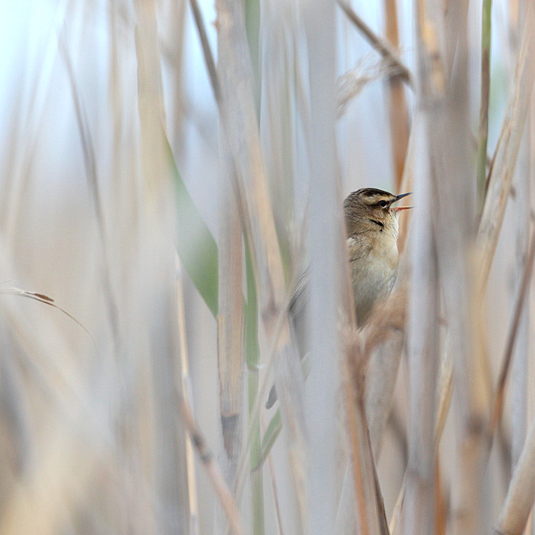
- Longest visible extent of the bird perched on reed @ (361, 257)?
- Best guess, 12 cm.
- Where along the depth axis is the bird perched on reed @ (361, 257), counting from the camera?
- I'd estimate 44 cm.
